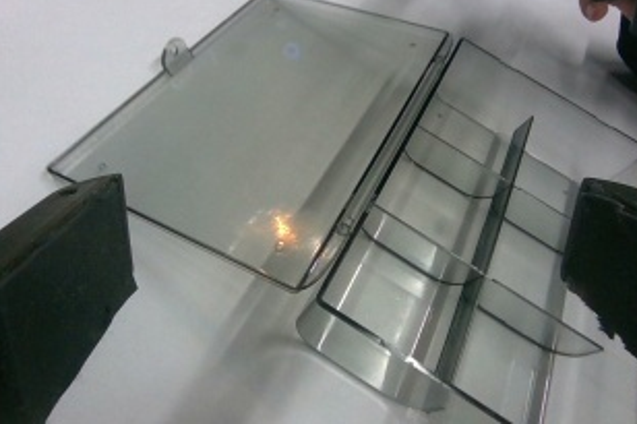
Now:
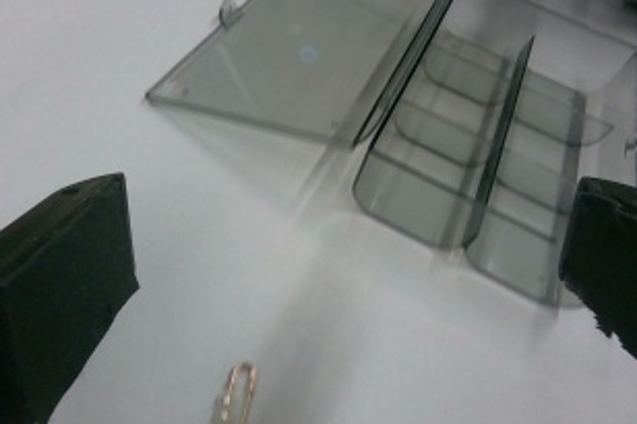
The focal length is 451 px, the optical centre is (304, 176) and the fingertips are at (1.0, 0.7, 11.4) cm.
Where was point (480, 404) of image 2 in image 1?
out of view
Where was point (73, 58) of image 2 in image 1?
out of view
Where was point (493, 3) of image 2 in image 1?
[490, 73]
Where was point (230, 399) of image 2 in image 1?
out of view
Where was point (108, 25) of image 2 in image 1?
[16, 62]
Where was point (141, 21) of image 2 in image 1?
[61, 59]
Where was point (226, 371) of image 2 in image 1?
out of view
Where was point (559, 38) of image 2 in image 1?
[561, 122]
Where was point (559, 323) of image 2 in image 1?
out of view
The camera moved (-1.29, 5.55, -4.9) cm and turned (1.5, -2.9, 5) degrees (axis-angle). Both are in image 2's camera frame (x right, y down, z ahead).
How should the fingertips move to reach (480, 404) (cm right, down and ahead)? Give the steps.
Match in image 1: out of view, so can't triangulate
Depth by eye ≈ 18.6 cm
Right of the camera ≈ 7.4 cm
Down from the camera ≈ 9.5 cm
Offset = (right, down, depth) − fingertips = (7.4, 9.5, 18.6) − (1.0, 0.7, 11.4) = (6.4, 8.8, 7.2) cm
Between the fingers? no
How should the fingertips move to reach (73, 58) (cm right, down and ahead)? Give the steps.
Match in image 1: out of view, so can't triangulate
Depth by eye ≈ 26.0 cm
Right of the camera = (x − centre x) × depth / focal length = (73 − 304) × 26.0 / 451 = -13.3 cm
Down from the camera = (y − centre y) × depth / focal length = (58 − 176) × 26.0 / 451 = -6.8 cm
Offset = (right, down, depth) − fingertips = (-13.3, -6.8, 26.0) − (1.0, 0.7, 11.4) = (-14.3, -7.5, 14.6) cm
Between the fingers? no
